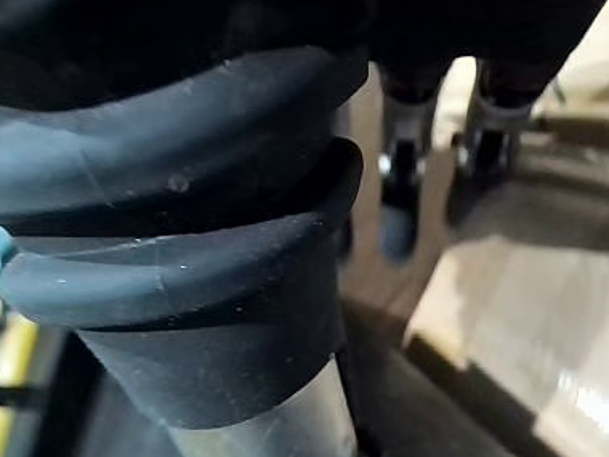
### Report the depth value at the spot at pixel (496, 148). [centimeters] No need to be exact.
16 cm

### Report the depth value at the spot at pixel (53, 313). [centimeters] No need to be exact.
7 cm

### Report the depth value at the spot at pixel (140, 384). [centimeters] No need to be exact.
7 cm

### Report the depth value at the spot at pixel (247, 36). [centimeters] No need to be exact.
5 cm

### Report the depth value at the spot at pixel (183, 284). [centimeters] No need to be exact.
6 cm

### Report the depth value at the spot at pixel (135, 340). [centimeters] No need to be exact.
7 cm

